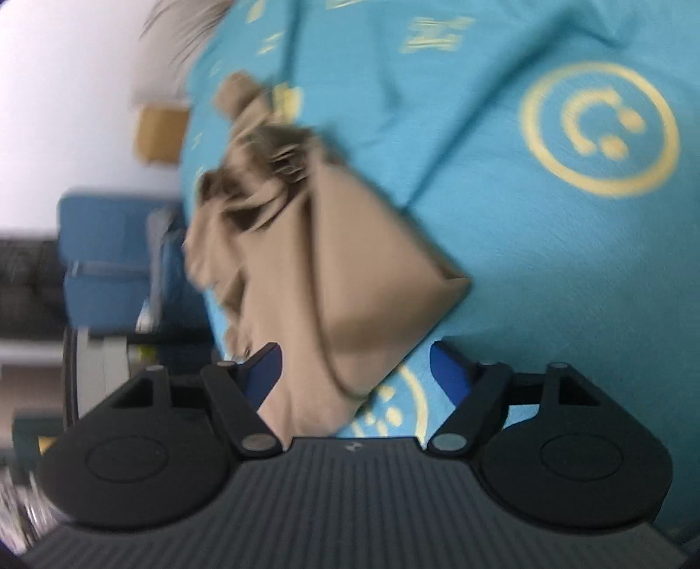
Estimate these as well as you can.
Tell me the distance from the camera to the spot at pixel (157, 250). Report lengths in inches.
39.3
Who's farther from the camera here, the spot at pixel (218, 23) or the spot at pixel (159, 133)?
spot at pixel (159, 133)
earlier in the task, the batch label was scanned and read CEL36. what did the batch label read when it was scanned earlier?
the batch label read CEL36.
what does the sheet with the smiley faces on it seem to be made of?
it looks like it's made of woven fabric.
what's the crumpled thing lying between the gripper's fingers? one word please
cloth
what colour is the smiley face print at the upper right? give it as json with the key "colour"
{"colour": "yellow"}
